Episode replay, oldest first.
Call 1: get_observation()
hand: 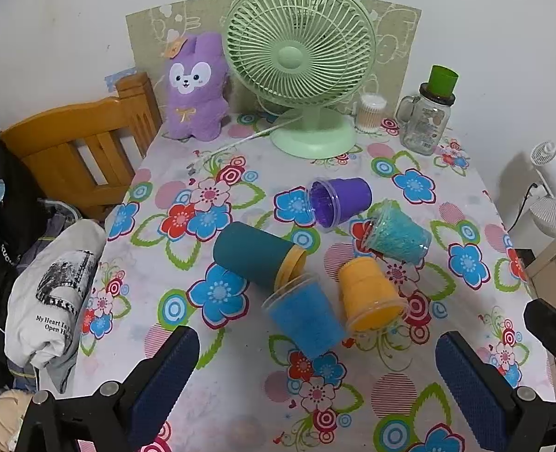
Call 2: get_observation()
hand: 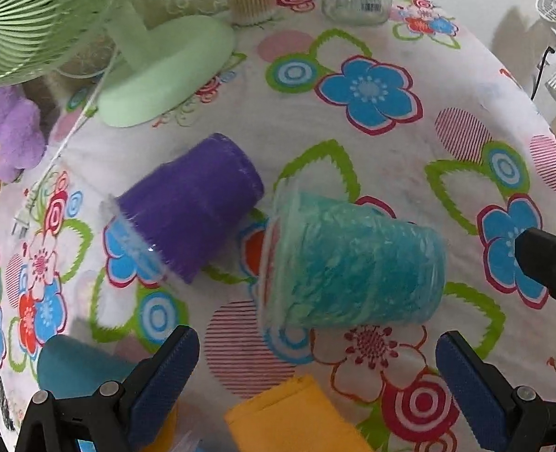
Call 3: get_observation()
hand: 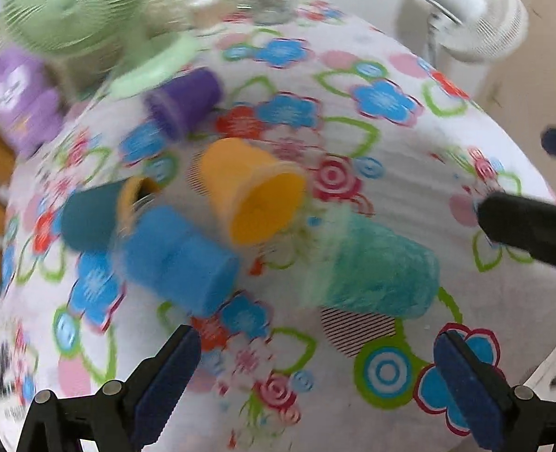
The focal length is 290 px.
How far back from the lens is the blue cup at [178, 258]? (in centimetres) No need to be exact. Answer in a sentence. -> It's 18 centimetres away.
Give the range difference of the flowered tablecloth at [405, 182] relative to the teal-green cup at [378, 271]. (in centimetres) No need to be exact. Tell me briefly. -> 9 centimetres.
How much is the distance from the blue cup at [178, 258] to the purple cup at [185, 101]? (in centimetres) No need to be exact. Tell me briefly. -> Just about 17 centimetres.
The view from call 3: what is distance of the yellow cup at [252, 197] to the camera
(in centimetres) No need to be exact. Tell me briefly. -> Depth: 19 centimetres.
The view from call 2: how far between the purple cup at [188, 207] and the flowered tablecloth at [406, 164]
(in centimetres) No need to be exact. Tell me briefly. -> Around 15 centimetres, point to point.
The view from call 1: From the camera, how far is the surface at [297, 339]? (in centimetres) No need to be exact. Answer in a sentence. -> It's roughly 28 centimetres from the lens.
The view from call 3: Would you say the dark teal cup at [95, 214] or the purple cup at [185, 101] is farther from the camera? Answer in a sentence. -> It's the purple cup.
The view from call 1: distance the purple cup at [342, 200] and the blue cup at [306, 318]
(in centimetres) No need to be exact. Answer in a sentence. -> I'd say 17 centimetres.
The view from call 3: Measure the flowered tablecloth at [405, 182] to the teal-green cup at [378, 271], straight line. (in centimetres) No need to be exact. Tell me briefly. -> Estimated: 13 centimetres.
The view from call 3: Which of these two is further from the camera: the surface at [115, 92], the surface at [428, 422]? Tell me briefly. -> Probably the surface at [115, 92].
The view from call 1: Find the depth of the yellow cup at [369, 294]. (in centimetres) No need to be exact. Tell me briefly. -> Roughly 29 centimetres from the viewpoint.
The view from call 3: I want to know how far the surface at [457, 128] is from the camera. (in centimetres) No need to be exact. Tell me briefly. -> Maybe 26 centimetres.
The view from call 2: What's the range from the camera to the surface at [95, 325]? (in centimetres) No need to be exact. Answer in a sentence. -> The depth is 19 centimetres.
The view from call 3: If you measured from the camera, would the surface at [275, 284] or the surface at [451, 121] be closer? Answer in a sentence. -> The surface at [275, 284] is closest.
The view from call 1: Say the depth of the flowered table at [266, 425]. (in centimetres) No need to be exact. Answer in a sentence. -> The depth is 26 centimetres.
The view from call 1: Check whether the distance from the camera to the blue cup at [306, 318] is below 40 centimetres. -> yes
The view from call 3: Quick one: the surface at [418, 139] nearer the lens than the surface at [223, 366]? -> no
